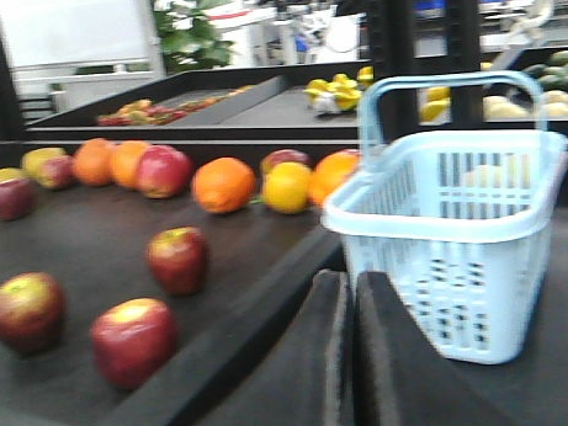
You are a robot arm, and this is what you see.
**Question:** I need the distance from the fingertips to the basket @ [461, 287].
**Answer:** 0.424 metres

